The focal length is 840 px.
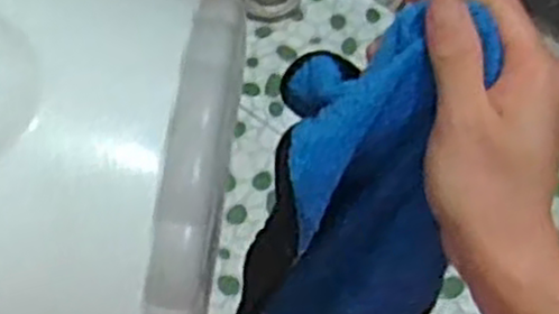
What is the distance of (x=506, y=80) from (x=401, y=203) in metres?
0.080

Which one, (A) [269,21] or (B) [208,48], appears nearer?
(B) [208,48]

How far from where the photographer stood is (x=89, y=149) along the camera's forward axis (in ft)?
1.123

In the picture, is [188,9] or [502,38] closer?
[502,38]

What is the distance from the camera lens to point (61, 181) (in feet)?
1.106

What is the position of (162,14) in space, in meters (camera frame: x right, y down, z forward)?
(-0.056, -0.069, 0.404)

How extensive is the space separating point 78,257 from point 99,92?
7.3 cm

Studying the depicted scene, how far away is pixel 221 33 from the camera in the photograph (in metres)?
0.386

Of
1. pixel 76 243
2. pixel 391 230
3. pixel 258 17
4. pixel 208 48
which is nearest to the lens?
pixel 76 243

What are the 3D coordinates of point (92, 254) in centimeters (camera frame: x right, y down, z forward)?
(-7.7, 4.0, 34.1)

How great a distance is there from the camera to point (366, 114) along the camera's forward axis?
36.5 cm

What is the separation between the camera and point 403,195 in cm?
40.5

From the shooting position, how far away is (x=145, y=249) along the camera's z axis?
34.5 cm

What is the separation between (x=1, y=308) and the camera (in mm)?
338

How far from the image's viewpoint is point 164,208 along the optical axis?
34.7 cm

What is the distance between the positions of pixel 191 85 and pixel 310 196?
72mm

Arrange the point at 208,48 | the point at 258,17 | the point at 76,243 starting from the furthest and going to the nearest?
the point at 258,17, the point at 208,48, the point at 76,243

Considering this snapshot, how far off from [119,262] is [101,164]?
0.042 metres

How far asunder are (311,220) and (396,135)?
2.14 inches

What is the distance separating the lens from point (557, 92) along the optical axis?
0.355m

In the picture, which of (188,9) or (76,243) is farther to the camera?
(188,9)

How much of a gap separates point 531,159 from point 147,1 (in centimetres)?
19.2

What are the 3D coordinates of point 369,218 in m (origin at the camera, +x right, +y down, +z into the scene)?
(0.044, 0.030, 0.416)
